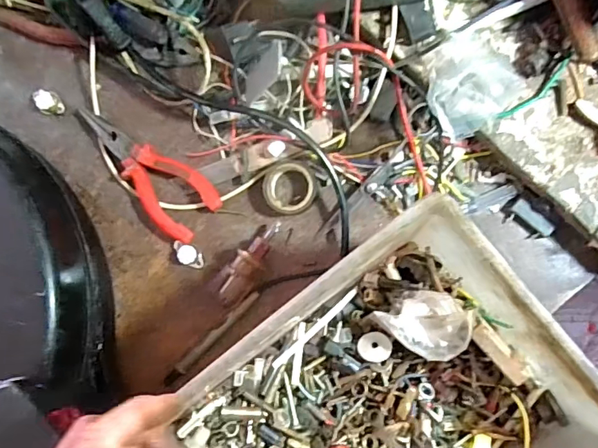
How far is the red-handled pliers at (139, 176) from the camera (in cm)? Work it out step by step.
Opposite edges: (78, 109), (190, 243)
Physical size parallel to the image plane ≈ 14.8 cm
Size in pixels = √((190 - 78)² + (243 - 109)²) = 175 px
Focal length ≈ 500 px
Depth = focal length · physical size / size in pixels = 500 · 14.8 / 175 = 42.3 cm
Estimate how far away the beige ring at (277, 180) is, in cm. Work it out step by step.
Opposite edges: (261, 188), (316, 188)
Physical size parallel to the image plane ≈ 4.5 cm
Size in pixels = 316 - 261 = 55 px
Depth = focal length · physical size / size in pixels = 500 · 4.5 / 55 = 40.9 cm
